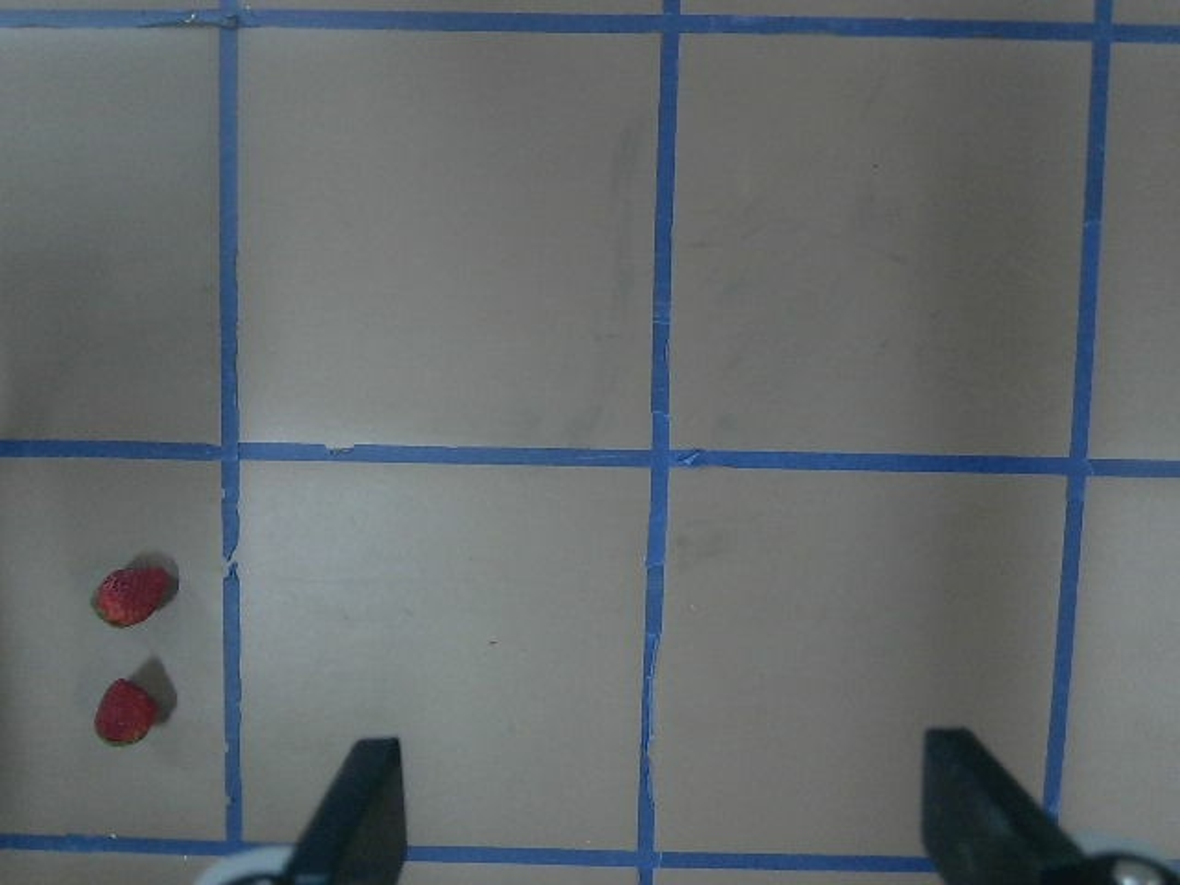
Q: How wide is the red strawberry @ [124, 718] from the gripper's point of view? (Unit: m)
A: Just about 0.029 meters.
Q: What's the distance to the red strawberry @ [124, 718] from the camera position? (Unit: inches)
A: Approximately 18.4 inches.
